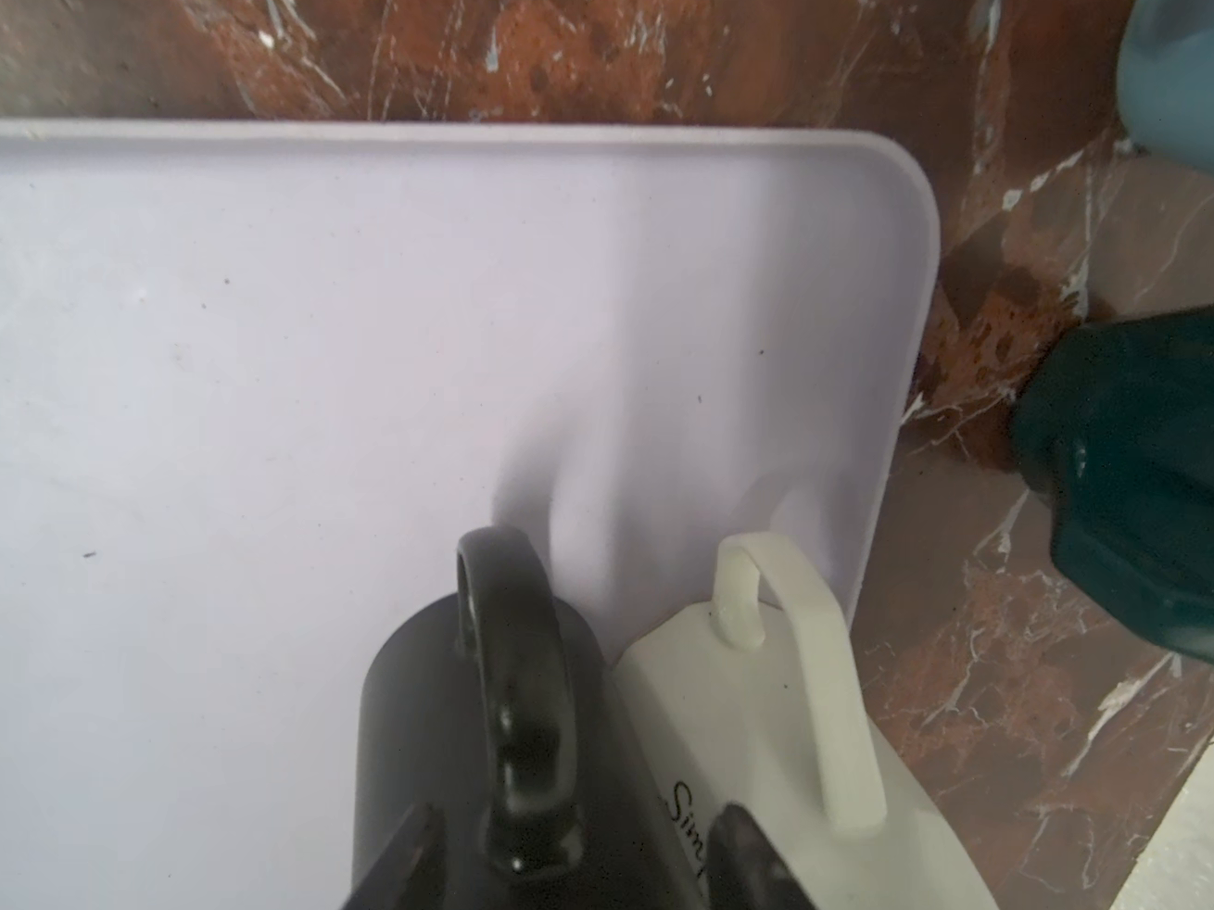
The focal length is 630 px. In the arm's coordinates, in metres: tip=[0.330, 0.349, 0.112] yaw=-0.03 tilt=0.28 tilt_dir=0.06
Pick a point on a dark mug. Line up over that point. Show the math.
Dark mug: at (496, 736)
Spot straight below the gripper: (528, 715)
Gap right in the picture ≈ -0.006 m
Gap up in the picture ≈ -0.003 m
Picture right, in the arm's axes = (cos(yaw), sin(yaw)) = (cos(-0.03), sin(-0.03)) = (1.000, -0.030)
Picture up, in the arm's axes = (-sin(yaw), cos(yaw)) = (0.030, 1.000)
Move = gap right × picture right + gap up × picture up = -0.006 × (1.000, -0.030) + (-0.003) × (0.030, 1.000) = (-0.006, -0.003) m
Goal = tip + move = (0.330, 0.349) + (-0.006, -0.003) = (0.324, 0.346) m
Length of the move = √((-0.006)² + (-0.003)²) = 0.007 m
Lined up already (within 0.02 m)? 0.007 < 0.02, so yes
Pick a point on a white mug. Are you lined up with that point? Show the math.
White mug: at (737, 686)
Spot straight below the gripper: (528, 715)
Gap right in the picture ≈ 0.070 m
Gap up in the picture ≈ -0.045 m (measured in the arm's xy plane; from this camera angle, the point appears above the landing spot)
Picture right, in the arm's axes = (cos(yaw), sin(yaw)) = (cos(-0.03), sin(-0.03)) = (1.000, -0.030)
Picture up, in the arm's axes = (-sin(yaw), cos(yaw)) = (0.030, 1.000)
Move = gap right × picture right + gap up × picture up = 0.070 × (1.000, -0.030) + (-0.045) × (0.030, 1.000) = (0.069, -0.047) m
Goal = tip + move = (0.330, 0.349) + (0.069, -0.047) = (0.399, 0.302) m
Length of the move = √(0.069² + (-0.047)²) = 0.083 m
Lined up (within 0.02 m)? 0.083 ≥ 0.02, so no
